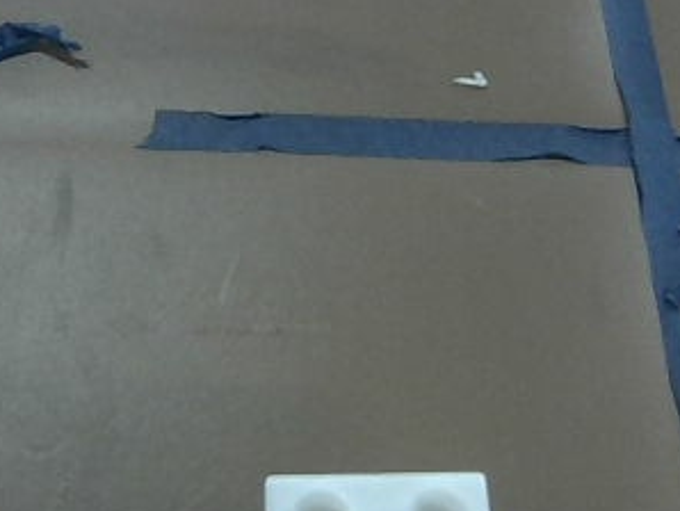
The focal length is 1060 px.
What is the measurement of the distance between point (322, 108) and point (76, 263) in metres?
0.061

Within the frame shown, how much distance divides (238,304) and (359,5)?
0.265ft

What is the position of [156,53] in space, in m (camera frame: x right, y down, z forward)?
(-0.040, -0.044, 0.230)

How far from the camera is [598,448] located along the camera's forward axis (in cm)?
19.0

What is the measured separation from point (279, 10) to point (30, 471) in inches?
4.53

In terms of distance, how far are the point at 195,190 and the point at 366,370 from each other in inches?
2.02

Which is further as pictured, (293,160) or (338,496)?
(293,160)

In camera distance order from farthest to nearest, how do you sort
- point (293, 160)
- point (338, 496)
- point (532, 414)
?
point (293, 160) → point (532, 414) → point (338, 496)

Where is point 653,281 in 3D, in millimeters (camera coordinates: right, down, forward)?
(60, 5, 208)

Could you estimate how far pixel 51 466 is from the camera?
0.599ft

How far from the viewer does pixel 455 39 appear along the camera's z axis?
0.236 metres

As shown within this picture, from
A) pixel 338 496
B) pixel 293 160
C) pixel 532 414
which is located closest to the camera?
pixel 338 496

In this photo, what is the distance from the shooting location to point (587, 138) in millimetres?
225

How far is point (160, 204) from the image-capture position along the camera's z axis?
210mm

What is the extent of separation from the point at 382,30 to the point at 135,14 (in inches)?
2.18

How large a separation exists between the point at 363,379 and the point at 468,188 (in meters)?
0.048

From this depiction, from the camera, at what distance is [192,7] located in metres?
0.237

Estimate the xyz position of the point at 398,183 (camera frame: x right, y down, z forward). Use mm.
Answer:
(12, -15, 216)

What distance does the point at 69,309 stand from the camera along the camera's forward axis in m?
0.198

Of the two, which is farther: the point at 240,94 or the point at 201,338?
the point at 240,94

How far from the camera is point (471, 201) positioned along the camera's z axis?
21.5 centimetres

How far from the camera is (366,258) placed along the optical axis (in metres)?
0.207

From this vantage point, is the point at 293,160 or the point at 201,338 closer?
the point at 201,338
